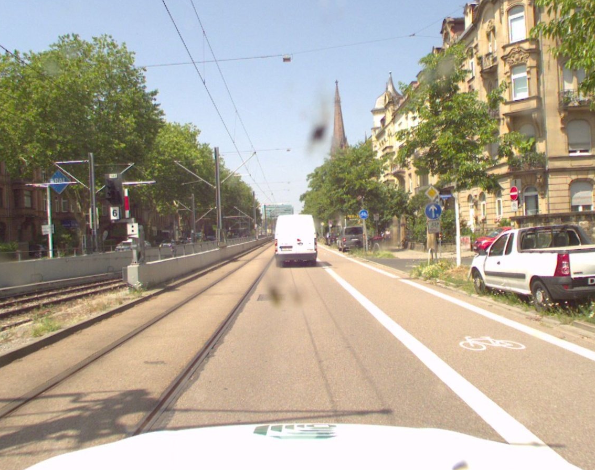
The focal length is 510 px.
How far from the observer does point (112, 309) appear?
10.4m

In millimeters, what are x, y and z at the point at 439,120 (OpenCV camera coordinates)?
(4362, -3472, 15682)

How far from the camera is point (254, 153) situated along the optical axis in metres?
31.8

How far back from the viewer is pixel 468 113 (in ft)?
52.4

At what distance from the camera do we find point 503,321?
28.5ft

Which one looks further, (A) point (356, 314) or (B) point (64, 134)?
(B) point (64, 134)

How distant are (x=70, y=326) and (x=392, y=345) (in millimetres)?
5297

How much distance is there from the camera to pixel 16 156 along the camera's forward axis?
48.3m

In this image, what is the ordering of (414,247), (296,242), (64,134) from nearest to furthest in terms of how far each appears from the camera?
(296,242)
(414,247)
(64,134)

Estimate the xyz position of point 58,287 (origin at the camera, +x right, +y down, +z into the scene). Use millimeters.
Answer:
(-10859, 2341, 22890)

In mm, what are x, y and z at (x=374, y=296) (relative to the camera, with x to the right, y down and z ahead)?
(1859, 1477, 12354)

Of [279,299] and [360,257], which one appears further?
[360,257]

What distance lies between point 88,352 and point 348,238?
33.1m

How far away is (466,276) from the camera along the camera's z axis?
48.0 feet

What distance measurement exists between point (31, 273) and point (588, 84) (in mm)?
23699

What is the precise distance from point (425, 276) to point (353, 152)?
61.9 feet

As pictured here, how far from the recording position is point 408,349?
22.2 feet

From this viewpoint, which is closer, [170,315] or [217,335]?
[217,335]

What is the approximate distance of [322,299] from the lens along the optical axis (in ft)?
39.5

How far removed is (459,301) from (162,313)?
20.8ft

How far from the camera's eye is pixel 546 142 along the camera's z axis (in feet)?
103

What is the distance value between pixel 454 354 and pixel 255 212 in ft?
197

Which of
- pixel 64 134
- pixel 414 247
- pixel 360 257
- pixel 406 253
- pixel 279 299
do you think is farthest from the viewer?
pixel 64 134
